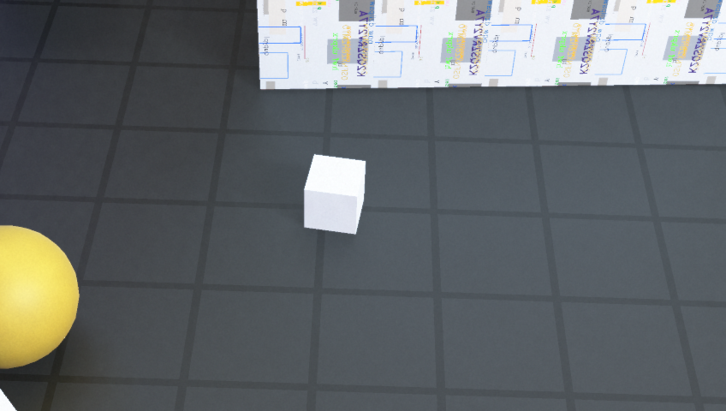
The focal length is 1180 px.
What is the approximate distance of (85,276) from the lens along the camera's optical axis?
1.698 feet

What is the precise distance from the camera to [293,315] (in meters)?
0.505

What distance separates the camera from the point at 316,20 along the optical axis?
0.586 meters

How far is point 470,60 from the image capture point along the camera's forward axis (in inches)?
23.98

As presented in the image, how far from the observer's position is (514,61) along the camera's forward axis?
61.1 cm

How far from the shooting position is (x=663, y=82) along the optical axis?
627 millimetres

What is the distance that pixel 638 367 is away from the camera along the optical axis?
491 mm

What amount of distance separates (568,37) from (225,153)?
0.184 metres

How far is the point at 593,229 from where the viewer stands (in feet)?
1.799

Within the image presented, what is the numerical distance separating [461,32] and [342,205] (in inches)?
4.91

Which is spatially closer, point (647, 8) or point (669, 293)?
point (669, 293)

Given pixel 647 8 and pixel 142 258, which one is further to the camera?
pixel 647 8

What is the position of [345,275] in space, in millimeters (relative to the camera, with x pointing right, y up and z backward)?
(-8, -31, -523)

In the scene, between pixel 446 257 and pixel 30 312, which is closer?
pixel 30 312

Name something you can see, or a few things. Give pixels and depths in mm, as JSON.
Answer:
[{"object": "block", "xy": [334, 193], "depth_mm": 526}]

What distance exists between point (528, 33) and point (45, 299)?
282mm

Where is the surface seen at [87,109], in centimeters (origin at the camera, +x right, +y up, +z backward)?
(-14.0, 4.9, -59.9)

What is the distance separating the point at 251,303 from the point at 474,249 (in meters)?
0.105
